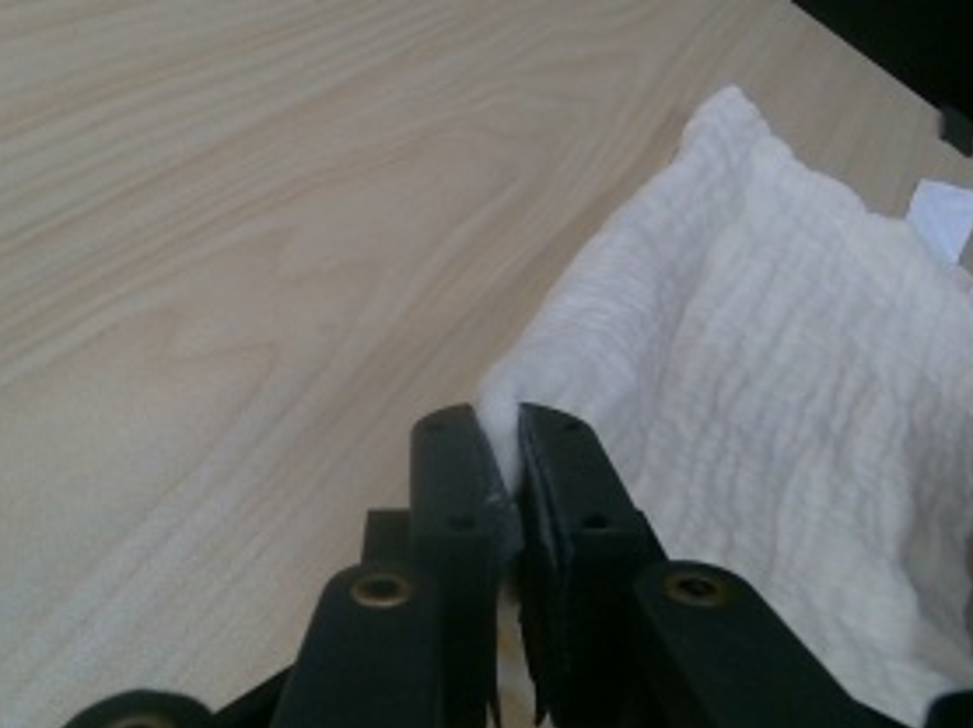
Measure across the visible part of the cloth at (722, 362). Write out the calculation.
Actual span: about 13.8 cm
Opposite edges: (583, 255), (965, 550)
Span in pixels = sqrt((965 - 583)^2 + (550 - 255)^2) = 483 px
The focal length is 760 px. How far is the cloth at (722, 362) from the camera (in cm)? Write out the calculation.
Distance from the camera = focal length * actual span / span in pixels = 760 * 13.8 / 483 = 21.7 cm
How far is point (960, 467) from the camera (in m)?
0.224
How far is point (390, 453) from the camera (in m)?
0.169
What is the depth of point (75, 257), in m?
0.165
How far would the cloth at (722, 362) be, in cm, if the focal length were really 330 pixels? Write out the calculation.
Distance from the camera = focal length * actual span / span in pixels = 330 * 13.8 / 483 = 9.4 cm
